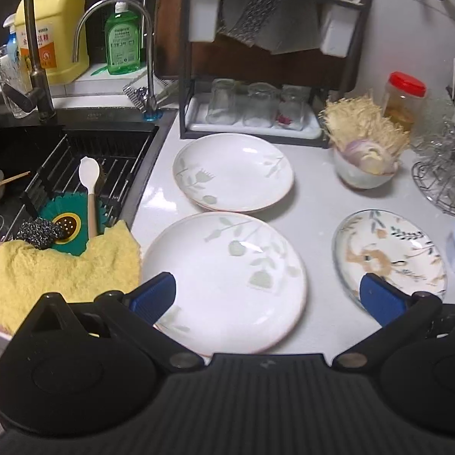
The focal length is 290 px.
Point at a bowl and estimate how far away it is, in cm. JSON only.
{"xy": [361, 180], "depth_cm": 44.9}
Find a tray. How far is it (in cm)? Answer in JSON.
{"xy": [198, 106], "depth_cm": 59.4}
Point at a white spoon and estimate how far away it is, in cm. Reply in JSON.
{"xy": [88, 168], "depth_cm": 48.9}
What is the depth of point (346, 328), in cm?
32.1
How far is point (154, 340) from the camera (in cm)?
6.6
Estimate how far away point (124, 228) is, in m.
0.36
